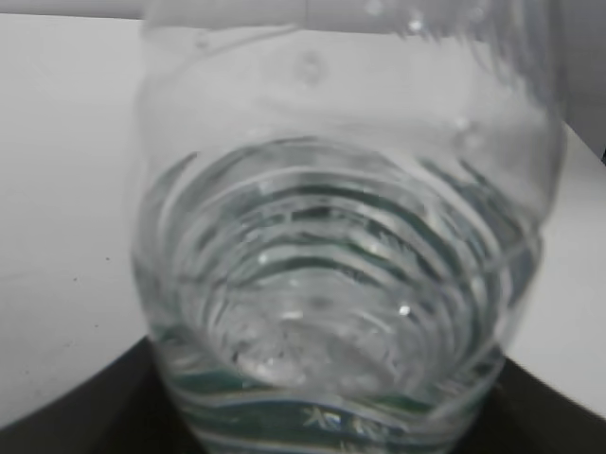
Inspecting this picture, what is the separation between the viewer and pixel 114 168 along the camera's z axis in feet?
0.755

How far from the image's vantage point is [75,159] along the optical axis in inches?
9.15

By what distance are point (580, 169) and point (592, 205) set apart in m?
0.039

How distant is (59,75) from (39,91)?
0.074 ft

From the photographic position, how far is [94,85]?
0.291 m

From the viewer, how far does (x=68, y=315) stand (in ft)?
0.523

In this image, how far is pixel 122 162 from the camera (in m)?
0.235

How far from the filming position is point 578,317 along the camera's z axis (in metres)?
0.188

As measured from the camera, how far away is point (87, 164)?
9.06 inches

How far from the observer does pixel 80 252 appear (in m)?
0.184

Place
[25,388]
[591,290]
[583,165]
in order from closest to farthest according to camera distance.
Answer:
1. [25,388]
2. [591,290]
3. [583,165]

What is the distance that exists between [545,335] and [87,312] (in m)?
0.168

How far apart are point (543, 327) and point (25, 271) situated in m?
0.197

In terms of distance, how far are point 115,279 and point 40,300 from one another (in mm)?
25

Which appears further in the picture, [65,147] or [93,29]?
[93,29]

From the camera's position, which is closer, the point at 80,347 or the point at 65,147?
the point at 80,347

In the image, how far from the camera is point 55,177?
0.219 meters

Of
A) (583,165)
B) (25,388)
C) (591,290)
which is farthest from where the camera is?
(583,165)

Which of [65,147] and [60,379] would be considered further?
[65,147]

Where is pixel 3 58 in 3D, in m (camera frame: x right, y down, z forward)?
(-0.198, -0.102, 0.306)

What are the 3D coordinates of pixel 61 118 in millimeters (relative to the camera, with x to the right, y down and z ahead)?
(-135, -53, 259)

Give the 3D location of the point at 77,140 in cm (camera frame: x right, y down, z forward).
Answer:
(-12.0, -3.8, 24.5)

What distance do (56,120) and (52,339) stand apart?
0.150 m
